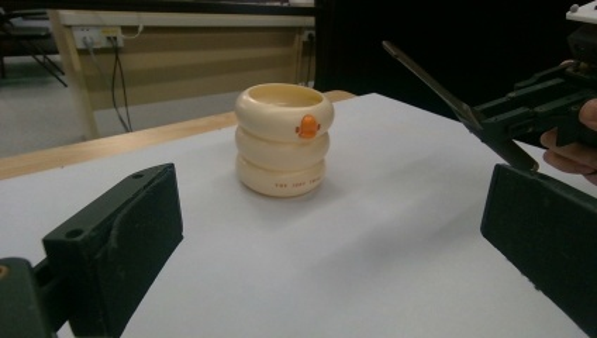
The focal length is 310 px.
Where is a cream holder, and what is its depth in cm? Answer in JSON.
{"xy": [282, 110], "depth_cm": 28.1}
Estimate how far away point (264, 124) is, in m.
0.29
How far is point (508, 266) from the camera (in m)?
0.27
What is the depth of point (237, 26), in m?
1.60
